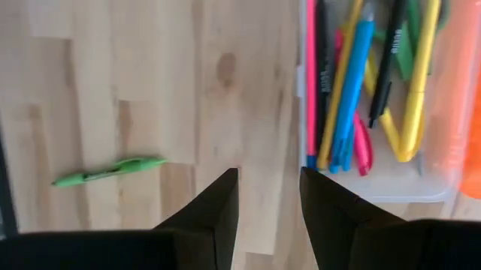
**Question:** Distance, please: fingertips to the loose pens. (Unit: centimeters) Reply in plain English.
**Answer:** From the end effector fingertips to the loose pens it is 22.5cm.

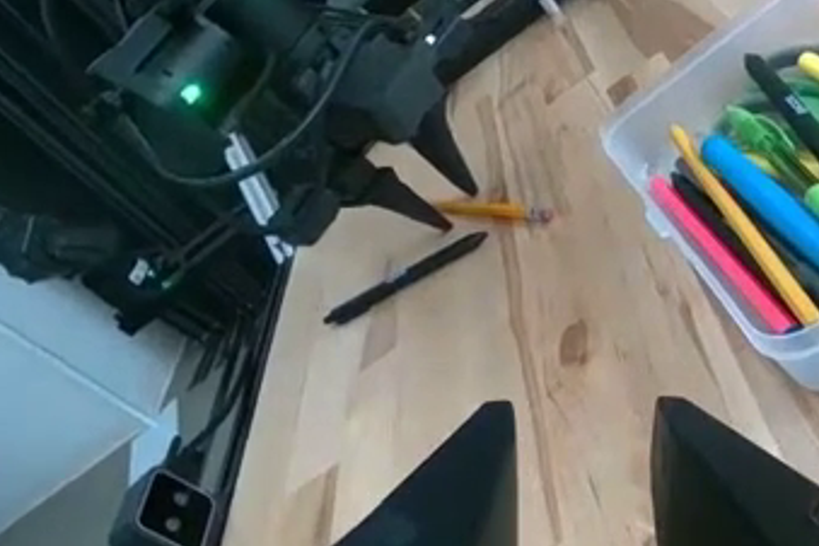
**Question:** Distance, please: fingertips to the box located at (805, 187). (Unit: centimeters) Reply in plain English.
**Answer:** From the end effector fingertips to the box located at (805, 187) it is 24.3cm.

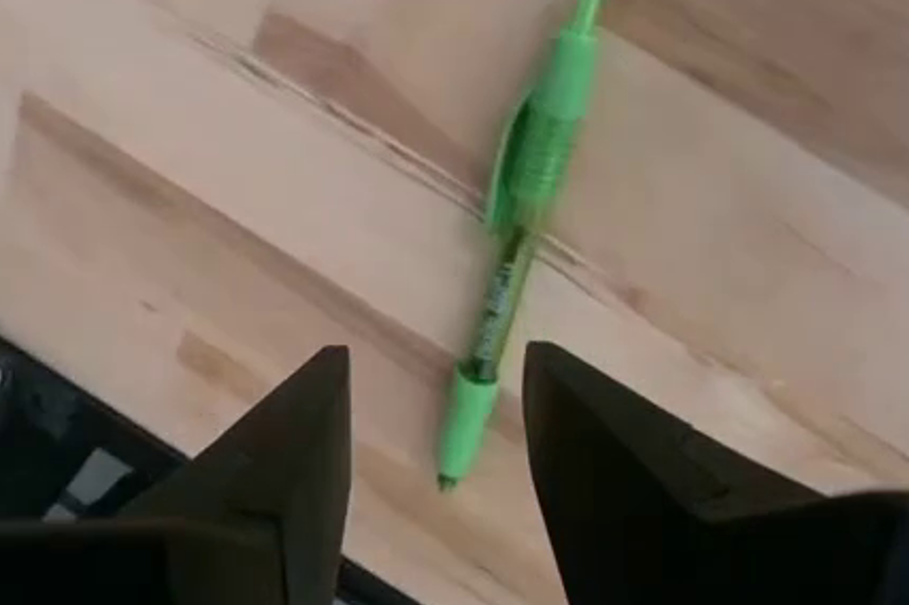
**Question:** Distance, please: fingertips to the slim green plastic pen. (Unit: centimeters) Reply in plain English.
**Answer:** From the end effector fingertips to the slim green plastic pen it is 5.8cm.

